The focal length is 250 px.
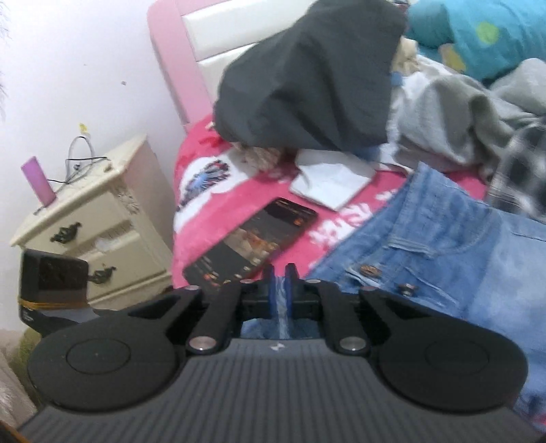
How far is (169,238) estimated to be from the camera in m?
0.764

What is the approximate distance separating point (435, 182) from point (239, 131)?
0.284 m

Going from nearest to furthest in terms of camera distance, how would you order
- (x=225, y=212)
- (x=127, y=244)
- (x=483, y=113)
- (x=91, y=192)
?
(x=483, y=113) → (x=225, y=212) → (x=91, y=192) → (x=127, y=244)

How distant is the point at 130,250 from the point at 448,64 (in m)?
0.967

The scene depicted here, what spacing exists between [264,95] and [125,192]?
0.484 meters

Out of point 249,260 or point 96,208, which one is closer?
point 249,260

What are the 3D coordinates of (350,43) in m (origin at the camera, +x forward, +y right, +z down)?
(0.271, 0.096, -0.220)

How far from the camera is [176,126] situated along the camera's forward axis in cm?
91.2

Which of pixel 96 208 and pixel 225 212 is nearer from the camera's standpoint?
pixel 225 212

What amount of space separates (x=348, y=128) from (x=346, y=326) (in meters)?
0.279

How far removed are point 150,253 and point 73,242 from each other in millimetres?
267

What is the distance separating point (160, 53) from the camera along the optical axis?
690 millimetres

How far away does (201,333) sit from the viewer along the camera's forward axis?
0.062 meters

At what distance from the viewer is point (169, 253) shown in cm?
72.8

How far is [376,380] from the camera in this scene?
43 millimetres

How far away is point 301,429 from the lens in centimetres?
3.2

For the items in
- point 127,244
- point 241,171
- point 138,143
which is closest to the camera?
point 241,171

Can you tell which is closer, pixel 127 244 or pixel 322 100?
pixel 322 100

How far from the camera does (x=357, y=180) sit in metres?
0.323

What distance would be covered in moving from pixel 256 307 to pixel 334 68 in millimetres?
298

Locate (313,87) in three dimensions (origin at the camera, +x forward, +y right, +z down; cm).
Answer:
(30.0, 4.7, -16.0)

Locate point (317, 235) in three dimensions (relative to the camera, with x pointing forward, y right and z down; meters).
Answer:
(0.275, 0.043, 0.026)

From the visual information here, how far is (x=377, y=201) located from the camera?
0.964 feet
